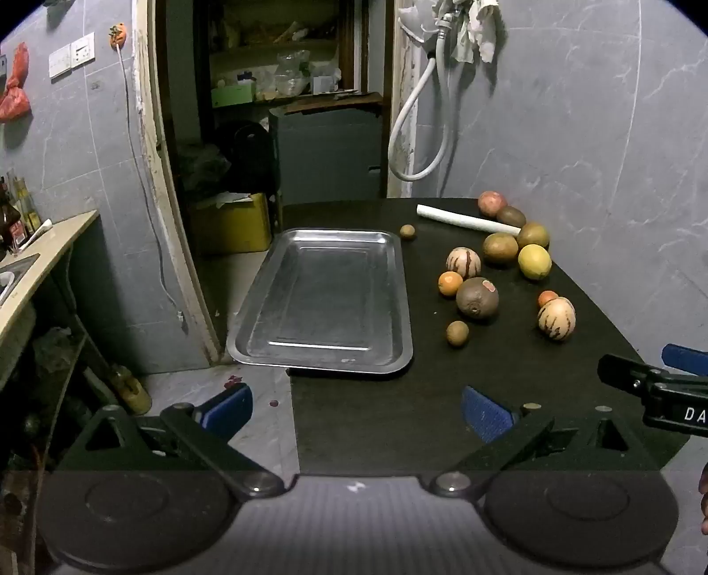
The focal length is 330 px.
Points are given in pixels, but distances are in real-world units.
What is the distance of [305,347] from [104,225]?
2.956 ft

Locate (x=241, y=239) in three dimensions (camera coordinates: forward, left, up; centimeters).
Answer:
(183.1, 69.1, 39.2)

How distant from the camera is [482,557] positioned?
0.118 ft

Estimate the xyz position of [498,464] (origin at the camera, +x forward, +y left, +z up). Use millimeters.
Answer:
(65, -33, -37)

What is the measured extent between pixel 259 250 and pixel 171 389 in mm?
1024

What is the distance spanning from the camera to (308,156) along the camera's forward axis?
1.199 metres

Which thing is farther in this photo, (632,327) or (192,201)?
(192,201)

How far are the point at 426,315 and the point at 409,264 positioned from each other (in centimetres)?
11.9

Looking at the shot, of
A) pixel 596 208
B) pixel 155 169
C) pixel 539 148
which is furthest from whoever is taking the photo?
pixel 155 169

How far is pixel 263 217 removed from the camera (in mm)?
1783

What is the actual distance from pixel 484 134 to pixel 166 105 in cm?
90.0

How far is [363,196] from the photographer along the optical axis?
54.24 inches

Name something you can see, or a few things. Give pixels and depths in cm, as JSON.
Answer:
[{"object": "dark round table", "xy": [443, 398], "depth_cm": 31.7}, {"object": "red sticker", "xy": [489, 286], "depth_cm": 38.7}, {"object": "pale striped melon-like fruit", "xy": [463, 261], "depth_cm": 44.8}, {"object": "bright yellow lemon", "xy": [534, 260], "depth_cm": 45.3}, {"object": "white tube", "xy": [467, 219], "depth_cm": 59.7}, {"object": "small orange", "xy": [450, 282], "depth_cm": 42.6}]

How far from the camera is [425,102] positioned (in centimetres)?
79.6

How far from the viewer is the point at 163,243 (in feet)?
2.945

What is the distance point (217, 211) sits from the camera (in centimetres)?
166.8

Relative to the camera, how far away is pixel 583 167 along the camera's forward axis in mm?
415

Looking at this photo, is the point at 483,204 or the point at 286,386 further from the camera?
the point at 286,386
